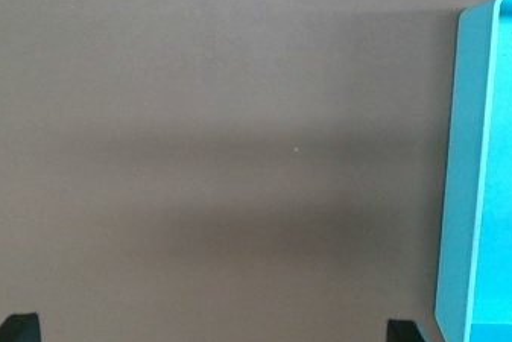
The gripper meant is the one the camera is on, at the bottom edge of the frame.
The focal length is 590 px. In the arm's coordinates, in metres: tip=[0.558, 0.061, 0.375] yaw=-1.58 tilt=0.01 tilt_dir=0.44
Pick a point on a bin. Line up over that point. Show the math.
Bin: pixel (461, 210)
Going straight down, the gripper lands at: (243, 141)
Error right in the image ≈ 0.183 m
Error up in the image ≈ -0.053 m
Image right, in the arm's axes = (cos(yaw), sin(yaw)) = (cos(-1.58), sin(-1.58)) = (-0.009, -1.000)
Image up, in the arm's axes = (-sin(yaw), cos(yaw)) = (1.000, -0.009)
Move = error right * image right + error up * image up = 0.183 * (-0.009, -1.000) + (-0.053) * (1.000, -0.009) = (-0.055, -0.183) m
Target = tip + move = (0.558, 0.061) + (-0.055, -0.183) = (0.503, -0.122) m
Length of the move = sqrt((-0.055)^2 + (-0.183)^2) = 0.191 m
Lined up to begin with (within 0.02 m)? 0.191 >= 0.02, so no
